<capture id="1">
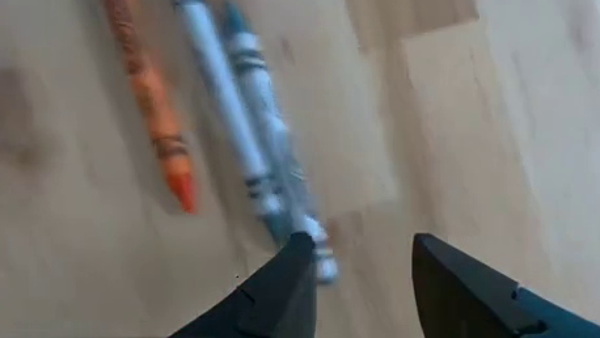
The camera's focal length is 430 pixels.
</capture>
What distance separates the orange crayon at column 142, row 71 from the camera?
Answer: 12.8 cm
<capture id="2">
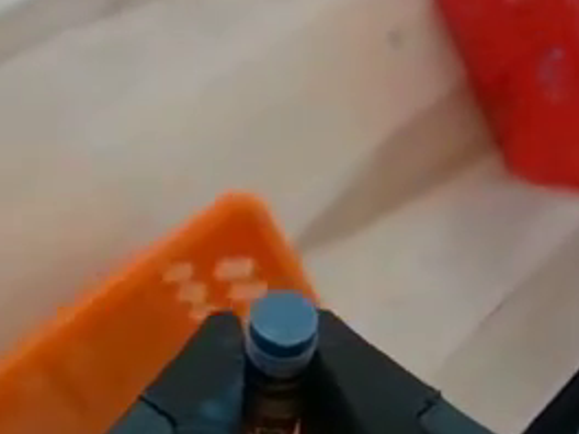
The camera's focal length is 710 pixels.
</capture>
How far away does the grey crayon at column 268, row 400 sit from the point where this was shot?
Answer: 9.0 cm
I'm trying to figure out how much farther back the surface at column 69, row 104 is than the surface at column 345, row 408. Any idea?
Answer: 11.9 cm
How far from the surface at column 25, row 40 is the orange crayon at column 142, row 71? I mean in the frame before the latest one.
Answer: 3.8 cm
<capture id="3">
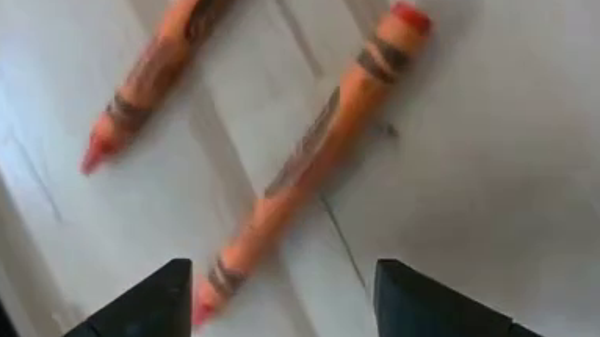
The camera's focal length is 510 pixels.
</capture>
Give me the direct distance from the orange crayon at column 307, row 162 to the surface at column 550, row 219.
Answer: 4.8 cm
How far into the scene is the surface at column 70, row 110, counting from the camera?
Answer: 12.2 cm
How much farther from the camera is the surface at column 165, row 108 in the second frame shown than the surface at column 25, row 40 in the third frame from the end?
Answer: 7.7 cm
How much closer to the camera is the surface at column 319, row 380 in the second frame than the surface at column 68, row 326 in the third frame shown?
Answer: 5.4 cm
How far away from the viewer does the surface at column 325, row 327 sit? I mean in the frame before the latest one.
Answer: 9.6 cm
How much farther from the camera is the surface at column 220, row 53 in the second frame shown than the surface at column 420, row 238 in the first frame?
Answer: 11.9 cm
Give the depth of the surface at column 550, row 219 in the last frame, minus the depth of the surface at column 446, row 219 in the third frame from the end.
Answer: -3.7 cm
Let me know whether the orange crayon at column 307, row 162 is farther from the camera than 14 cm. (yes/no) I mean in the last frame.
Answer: No
